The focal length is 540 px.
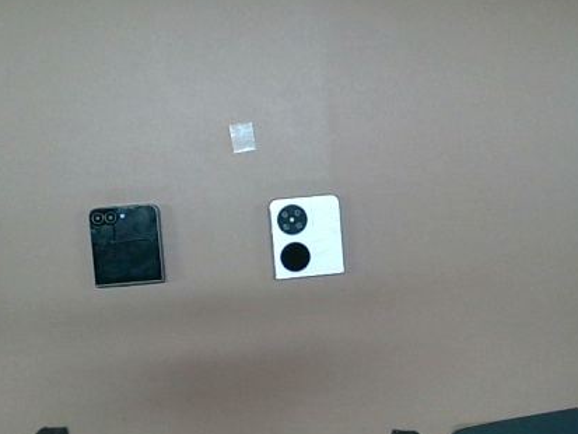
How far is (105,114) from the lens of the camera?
56.3 cm

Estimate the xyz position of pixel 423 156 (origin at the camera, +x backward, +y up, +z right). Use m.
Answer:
(-0.599, 0.066, 0.145)

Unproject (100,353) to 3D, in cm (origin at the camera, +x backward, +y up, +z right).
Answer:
(-57.4, -14.8, -20.5)

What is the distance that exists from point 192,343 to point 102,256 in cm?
13.4

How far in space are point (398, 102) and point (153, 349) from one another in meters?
0.38

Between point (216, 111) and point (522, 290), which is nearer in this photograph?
point (216, 111)

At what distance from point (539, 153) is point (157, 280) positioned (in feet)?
1.45

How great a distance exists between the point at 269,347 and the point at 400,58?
0.34 m

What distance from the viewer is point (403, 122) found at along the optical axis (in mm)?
595

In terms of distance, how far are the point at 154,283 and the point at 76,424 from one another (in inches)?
7.07

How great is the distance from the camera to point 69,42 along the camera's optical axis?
0.56 meters

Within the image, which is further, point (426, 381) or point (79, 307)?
point (426, 381)

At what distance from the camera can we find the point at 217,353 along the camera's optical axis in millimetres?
587

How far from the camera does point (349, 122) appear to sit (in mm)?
589

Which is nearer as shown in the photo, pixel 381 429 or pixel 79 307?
pixel 79 307

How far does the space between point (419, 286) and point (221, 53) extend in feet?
1.08

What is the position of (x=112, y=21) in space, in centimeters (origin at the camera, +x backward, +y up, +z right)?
(-55.8, 20.1, -18.2)

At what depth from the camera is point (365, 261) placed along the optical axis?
59.8 centimetres

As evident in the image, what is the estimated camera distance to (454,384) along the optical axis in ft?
2.02

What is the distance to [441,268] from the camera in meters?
0.61

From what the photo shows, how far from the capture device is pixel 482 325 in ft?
2.02
